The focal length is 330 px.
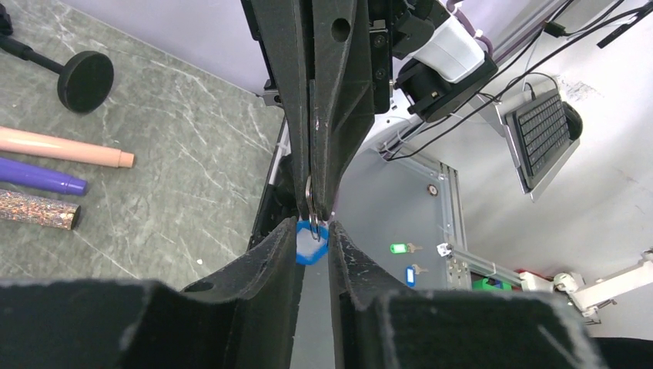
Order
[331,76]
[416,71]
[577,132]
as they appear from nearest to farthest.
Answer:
1. [331,76]
2. [416,71]
3. [577,132]

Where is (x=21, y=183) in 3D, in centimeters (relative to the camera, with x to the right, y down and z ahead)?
(-44.5, -0.5, 48.1)

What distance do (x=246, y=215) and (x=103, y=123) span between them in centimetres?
30.5

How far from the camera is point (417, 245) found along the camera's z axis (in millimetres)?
839

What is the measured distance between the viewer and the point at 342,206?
0.78 meters

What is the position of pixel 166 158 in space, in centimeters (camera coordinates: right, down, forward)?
(-29.9, -5.2, 62.2)

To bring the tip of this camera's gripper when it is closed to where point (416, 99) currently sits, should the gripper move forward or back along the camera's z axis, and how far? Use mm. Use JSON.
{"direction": "forward", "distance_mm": 351}

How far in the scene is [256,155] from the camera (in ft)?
2.38

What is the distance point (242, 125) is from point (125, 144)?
237 millimetres

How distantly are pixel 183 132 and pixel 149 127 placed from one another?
0.06 m

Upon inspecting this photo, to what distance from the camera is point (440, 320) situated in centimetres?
3.2

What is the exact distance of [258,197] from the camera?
680 mm

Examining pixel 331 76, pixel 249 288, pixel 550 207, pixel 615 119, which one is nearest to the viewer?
pixel 249 288

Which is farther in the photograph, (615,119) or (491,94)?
(615,119)

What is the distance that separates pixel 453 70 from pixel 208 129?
49.5cm

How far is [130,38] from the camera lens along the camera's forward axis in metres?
0.71

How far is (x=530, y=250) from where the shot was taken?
1726mm

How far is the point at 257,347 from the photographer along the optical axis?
65 mm

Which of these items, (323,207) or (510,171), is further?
(510,171)

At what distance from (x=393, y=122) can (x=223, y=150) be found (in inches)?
14.12

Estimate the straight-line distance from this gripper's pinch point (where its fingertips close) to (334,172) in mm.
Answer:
27

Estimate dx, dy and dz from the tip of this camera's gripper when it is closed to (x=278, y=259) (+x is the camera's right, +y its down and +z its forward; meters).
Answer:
(-0.008, 0.004, -0.053)

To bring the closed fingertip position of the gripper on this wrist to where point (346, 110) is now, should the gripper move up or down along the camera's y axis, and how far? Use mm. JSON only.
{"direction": "up", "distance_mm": 55}

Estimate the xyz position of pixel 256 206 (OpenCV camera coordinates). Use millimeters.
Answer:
(-140, 40, 669)

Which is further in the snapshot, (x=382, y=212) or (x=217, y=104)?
(x=382, y=212)

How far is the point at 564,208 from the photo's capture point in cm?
139.1

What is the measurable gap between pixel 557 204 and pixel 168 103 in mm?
1483
